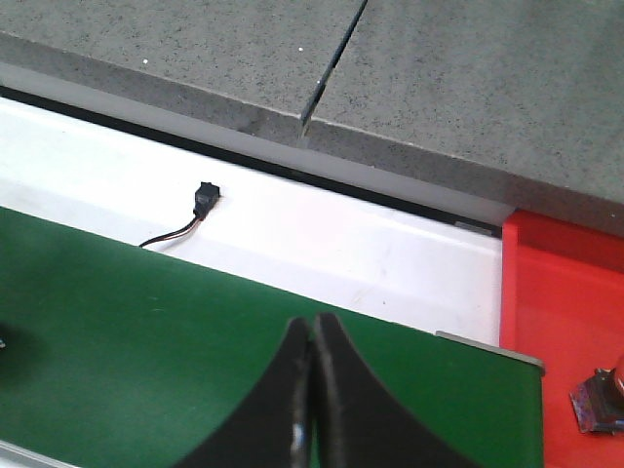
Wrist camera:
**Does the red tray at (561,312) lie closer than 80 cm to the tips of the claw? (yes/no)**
Yes

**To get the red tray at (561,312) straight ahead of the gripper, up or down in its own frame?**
Down

